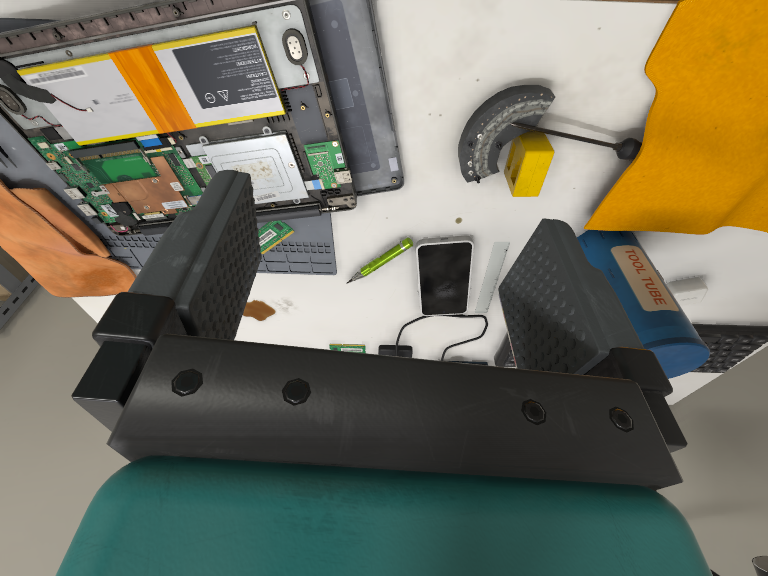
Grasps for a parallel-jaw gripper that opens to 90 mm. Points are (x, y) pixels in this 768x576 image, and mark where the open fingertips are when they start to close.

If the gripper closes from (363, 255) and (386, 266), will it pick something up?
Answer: Yes

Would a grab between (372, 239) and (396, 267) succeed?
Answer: Yes

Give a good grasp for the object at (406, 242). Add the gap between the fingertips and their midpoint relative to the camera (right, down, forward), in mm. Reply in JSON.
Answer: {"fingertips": [[369, 250], [390, 263]], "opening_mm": 38, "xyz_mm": [-5, -42, 491]}

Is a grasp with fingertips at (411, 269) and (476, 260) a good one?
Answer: Yes

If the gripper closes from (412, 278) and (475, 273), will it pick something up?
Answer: Yes

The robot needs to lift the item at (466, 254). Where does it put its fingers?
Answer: [[412, 280], [475, 276]]

